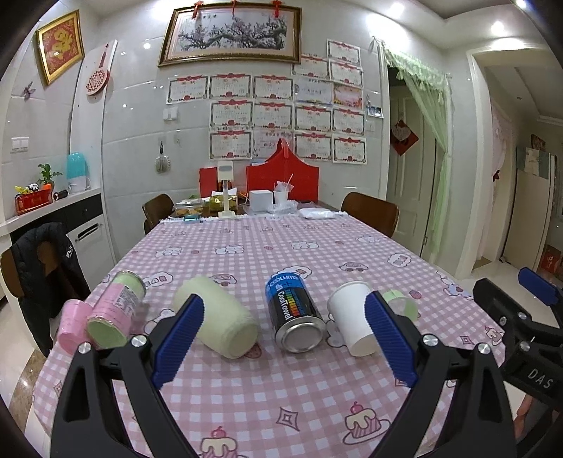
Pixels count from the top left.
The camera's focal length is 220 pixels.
How wide does the black can measure? Give it in inches.
Answer: 2.4 inches
Let me know the depth of the pale yellow roll. Give it in inches.
Answer: 8.9 inches
Tell me the distance between the camera and the black can. Give it in inches.
Answer: 9.5 inches
How far does the pink checked tablecloth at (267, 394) lie from the point of view of this shot? Give it in inches.
Answer: 7.6 inches
Find the distance between the white paper cup and the camera. Give it in inches.
Answer: 9.9 inches
